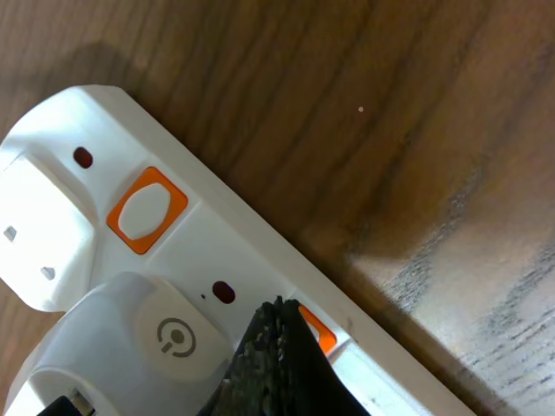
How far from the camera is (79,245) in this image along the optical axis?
0.377ft

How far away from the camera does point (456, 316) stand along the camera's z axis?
0.115 meters

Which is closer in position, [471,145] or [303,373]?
[303,373]

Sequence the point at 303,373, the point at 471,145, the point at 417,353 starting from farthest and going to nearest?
the point at 417,353
the point at 471,145
the point at 303,373

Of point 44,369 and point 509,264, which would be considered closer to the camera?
point 44,369

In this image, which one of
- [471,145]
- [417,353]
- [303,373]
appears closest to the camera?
[303,373]

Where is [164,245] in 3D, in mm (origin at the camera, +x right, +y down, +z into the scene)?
(-34, 11, 113)

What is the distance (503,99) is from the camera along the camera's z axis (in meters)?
0.097

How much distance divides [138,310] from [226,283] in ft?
0.096

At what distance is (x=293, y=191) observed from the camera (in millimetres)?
121

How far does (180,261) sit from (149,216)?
1.7cm

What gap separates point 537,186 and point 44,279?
149mm

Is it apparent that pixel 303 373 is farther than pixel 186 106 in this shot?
No

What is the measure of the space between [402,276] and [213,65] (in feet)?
0.291

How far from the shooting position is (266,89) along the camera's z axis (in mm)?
115

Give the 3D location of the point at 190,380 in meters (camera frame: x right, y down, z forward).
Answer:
(-0.020, 0.039, 0.084)

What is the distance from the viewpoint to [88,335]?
8.3cm

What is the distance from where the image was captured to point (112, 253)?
11.6cm

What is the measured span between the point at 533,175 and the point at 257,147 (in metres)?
0.077

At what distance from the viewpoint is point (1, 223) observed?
12.1 centimetres

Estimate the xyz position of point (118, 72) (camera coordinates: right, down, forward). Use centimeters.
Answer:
(-5.6, -4.8, 12.9)

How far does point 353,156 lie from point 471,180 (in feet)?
0.106

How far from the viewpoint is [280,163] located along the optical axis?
0.120m
